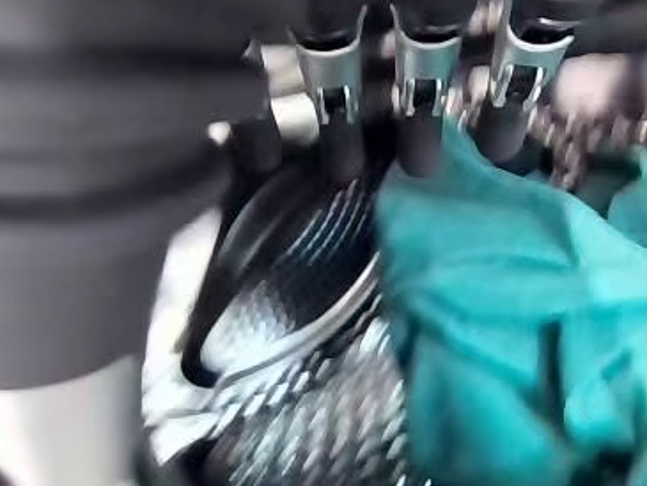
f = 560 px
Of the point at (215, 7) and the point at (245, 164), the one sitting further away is the point at (245, 164).
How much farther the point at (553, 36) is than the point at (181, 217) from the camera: 0.07 m.
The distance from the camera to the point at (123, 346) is 0.09 m.
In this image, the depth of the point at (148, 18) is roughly 0.07 m.
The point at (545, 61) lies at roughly 0.17 m from the camera.
